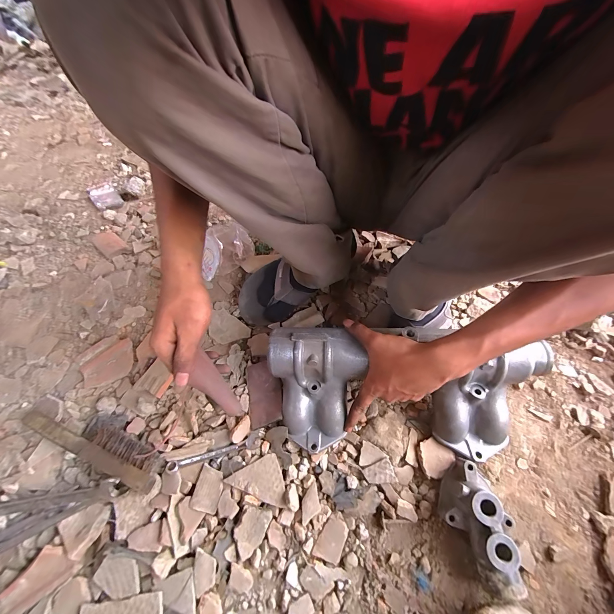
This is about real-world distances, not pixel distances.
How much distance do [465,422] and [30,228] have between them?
99.5cm

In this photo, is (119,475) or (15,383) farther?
(15,383)

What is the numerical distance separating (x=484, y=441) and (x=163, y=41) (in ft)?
1.647

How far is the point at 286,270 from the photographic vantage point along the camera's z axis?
0.500 m

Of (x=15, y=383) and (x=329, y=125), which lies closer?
(x=329, y=125)

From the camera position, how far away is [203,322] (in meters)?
0.270

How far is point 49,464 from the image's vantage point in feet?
1.224

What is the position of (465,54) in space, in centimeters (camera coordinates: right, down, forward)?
(9.5, -15.1, 15.6)

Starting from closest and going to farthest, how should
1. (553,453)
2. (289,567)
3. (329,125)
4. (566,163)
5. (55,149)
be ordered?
(566,163) → (329,125) → (289,567) → (553,453) → (55,149)

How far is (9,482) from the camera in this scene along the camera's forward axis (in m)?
0.357

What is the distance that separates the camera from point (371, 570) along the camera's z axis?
309mm

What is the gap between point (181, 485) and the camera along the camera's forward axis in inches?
13.71

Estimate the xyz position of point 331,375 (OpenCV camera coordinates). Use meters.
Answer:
(0.034, 0.093, 0.355)

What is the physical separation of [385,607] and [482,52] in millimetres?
505

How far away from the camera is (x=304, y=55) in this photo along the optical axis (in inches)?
6.98

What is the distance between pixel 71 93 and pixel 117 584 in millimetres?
1731

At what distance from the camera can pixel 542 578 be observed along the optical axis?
0.296 meters

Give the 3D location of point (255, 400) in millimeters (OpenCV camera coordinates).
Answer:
(-81, 148, 414)

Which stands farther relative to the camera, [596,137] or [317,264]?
[317,264]

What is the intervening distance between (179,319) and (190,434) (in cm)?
23.2

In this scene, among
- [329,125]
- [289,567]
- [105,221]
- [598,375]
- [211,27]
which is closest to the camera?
[211,27]

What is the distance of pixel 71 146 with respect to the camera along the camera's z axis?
2.907 feet

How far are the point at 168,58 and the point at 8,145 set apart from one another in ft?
4.389
